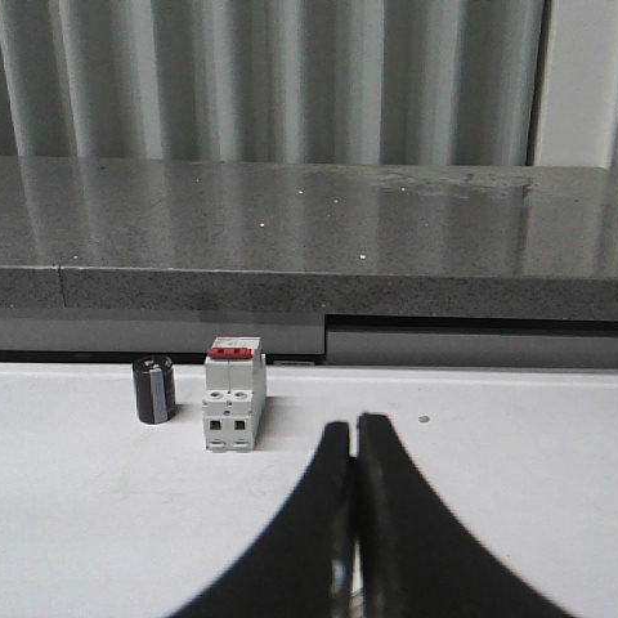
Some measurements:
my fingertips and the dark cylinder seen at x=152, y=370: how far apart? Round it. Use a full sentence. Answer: The separation between the fingertips and the dark cylinder seen at x=152, y=370 measures 39 centimetres.
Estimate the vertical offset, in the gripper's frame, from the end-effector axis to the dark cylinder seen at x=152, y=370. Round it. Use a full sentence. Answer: The up/down move of the end effector in its own frame that lines it up with the dark cylinder seen at x=152, y=370 is 15 centimetres down.
